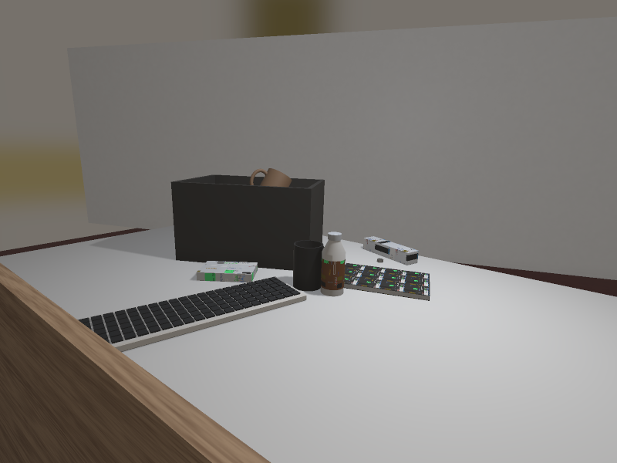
Question: The mug at (x=307, y=265) — depth, in m?
Answer: around 0.789 m

Question: Compute the depth of the book at (x=387, y=281) in camera coordinates. I need it in m.
Answer: around 0.847 m

Question: Would the box at (x=391, y=250) be farther from the viewpoint than the bottle at (x=333, y=266)?
Answer: yes

